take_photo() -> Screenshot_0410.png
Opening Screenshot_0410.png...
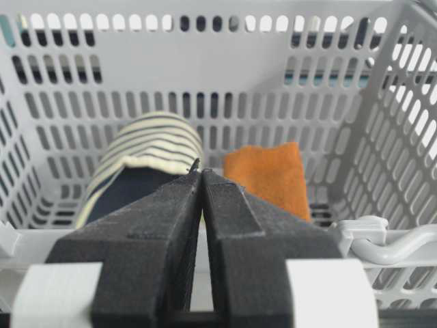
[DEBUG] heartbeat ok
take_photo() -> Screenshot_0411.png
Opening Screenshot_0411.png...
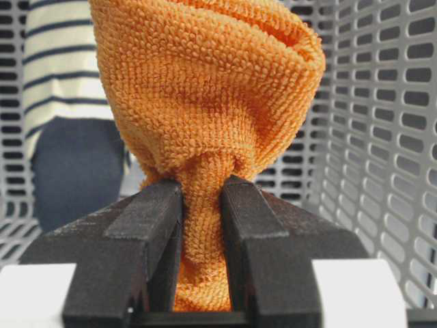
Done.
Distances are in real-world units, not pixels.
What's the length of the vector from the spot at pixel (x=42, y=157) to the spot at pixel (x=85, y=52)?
Approx. 9.7 centimetres
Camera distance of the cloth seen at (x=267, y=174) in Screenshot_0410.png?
Approx. 40.9 centimetres
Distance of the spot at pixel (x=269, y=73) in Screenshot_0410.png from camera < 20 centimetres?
No
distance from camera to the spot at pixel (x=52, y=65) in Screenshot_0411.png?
Approx. 37.4 centimetres
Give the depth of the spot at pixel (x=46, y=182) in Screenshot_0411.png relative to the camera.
Approx. 37.5 centimetres
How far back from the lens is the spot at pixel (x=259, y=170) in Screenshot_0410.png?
Approx. 41.3 centimetres
